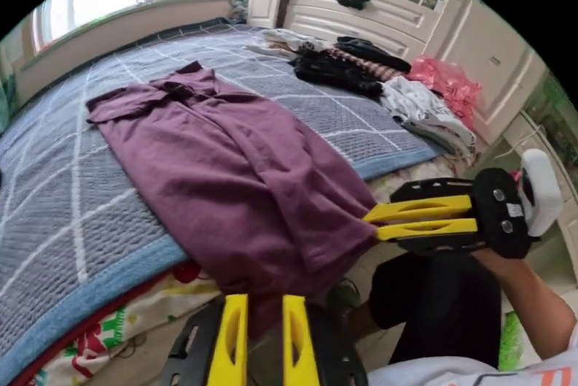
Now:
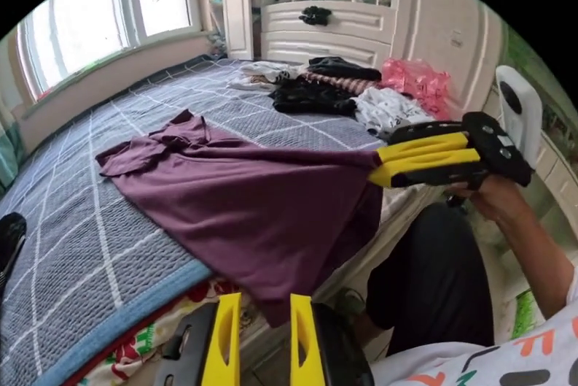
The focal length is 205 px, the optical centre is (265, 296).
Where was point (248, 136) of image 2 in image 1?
[263, 95]
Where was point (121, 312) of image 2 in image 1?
[84, 289]
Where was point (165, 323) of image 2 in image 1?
[141, 309]
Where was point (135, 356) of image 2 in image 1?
[100, 349]
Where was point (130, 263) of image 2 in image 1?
[103, 224]
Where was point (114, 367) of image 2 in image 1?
[75, 361]
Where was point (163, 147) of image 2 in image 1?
[163, 93]
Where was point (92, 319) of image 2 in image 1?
[51, 294]
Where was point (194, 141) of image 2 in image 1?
[201, 91]
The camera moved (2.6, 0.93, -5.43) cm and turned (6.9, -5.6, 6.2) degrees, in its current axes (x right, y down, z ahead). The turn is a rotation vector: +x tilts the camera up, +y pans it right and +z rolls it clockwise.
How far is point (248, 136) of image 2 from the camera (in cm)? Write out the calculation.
In image 1: (263, 95)
Lens distortion: too large to triangulate
Estimated depth: about 40.1 cm
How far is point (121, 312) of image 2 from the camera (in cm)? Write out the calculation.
In image 1: (84, 289)
Lens distortion: too large to triangulate
Estimated depth: about 21.2 cm
